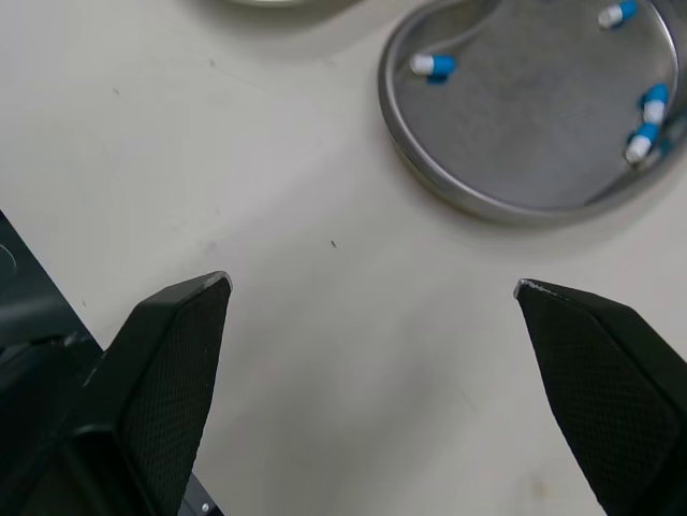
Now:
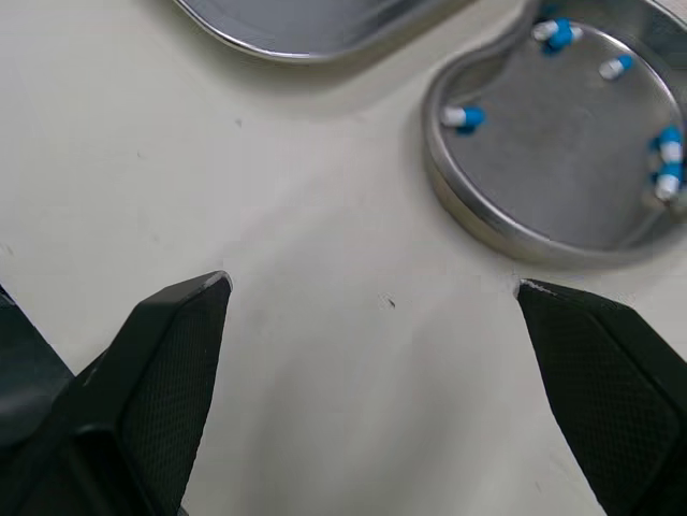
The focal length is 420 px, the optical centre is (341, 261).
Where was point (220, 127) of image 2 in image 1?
[195, 68]
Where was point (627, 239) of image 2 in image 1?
[588, 200]
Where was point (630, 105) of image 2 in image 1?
[625, 57]
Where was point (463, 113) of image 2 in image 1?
[432, 61]
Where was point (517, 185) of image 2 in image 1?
[482, 139]
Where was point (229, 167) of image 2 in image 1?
[201, 109]
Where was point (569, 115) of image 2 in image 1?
[553, 67]
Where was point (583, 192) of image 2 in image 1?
[552, 150]
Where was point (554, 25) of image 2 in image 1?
out of view
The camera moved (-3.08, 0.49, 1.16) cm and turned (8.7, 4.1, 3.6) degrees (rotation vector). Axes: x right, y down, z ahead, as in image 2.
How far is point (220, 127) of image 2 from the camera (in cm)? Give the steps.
In image 1: (195, 68)
Lens distortion: small
With the camera's turn undone = (195, 68) rotated by (-8.7, -4.1, -3.6) degrees = (160, 147)
Disparity in x = 160 - 220 = -60 px
Pixels from centre = 160 - 341 = -181 px
Depth = (focal length * move right - pixels from centre * move ahead) / disparity = (420 * (-3.08) - (-181) * 1.16) / (-60) = (-1293.6 - (-209.96)) / (-60) = -1083.64 / (-60) = 18.1 cm
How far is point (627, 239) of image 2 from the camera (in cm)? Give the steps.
In image 1: (588, 200)
Lens distortion: small
With the camera's turn undone = (588, 200) rotated by (-8.7, -4.1, -3.6) degrees = (544, 252)
Disparity in x = 544 - 627 = -83 px
Pixels from centre = 544 - 341 = 203 px
Depth = (focal length * move right - pixels from centre * move ahead) / disparity = (420 * (-3.08) - 203 * 1.16) / (-83) = (-1293.6 - 235.48) / (-83) = -1529.08 / (-83) = 18.4 cm
